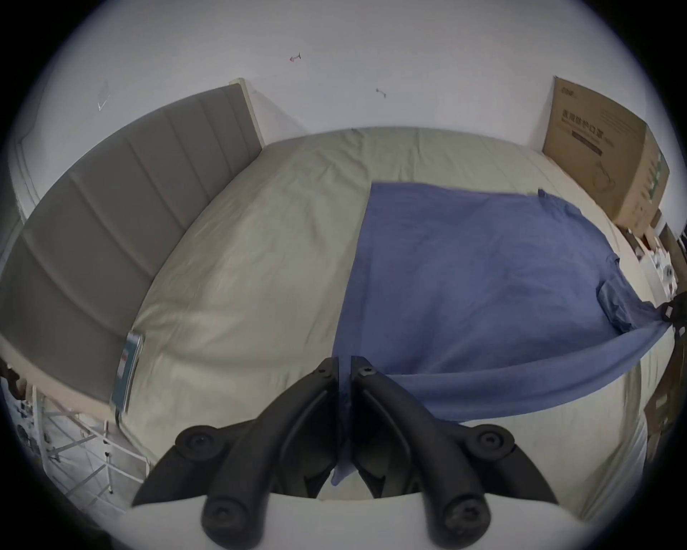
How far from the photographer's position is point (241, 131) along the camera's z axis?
0.620 metres

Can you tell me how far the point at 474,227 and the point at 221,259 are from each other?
1.459 ft

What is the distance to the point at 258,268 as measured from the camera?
30.2 cm

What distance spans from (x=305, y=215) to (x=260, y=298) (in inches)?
7.17

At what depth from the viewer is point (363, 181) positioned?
0.421 metres

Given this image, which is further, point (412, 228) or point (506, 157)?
point (506, 157)

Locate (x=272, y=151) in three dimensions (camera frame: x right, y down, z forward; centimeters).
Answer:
(-29.6, -51.8, 71.5)

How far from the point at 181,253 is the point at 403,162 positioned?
1.954ft

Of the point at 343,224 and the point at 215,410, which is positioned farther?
the point at 343,224

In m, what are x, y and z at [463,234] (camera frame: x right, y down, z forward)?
(0.184, -0.063, 0.274)

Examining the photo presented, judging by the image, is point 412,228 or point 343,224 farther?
point 343,224

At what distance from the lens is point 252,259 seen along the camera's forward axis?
1.042 feet

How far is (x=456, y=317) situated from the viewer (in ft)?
0.667

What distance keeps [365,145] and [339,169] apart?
20.6 centimetres

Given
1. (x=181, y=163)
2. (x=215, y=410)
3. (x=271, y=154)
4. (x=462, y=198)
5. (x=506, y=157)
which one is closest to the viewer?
(x=215, y=410)

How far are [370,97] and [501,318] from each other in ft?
3.076

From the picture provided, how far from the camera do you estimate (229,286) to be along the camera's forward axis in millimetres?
288

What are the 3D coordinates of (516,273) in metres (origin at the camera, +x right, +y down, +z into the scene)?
(0.252, -0.003, 0.227)

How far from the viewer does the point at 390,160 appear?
480 mm

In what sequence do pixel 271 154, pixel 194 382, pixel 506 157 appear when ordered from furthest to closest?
pixel 271 154 → pixel 506 157 → pixel 194 382

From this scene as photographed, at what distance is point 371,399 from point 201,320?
0.954 feet

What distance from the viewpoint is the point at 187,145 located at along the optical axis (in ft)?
1.270

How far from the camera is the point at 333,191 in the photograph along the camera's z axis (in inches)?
16.11
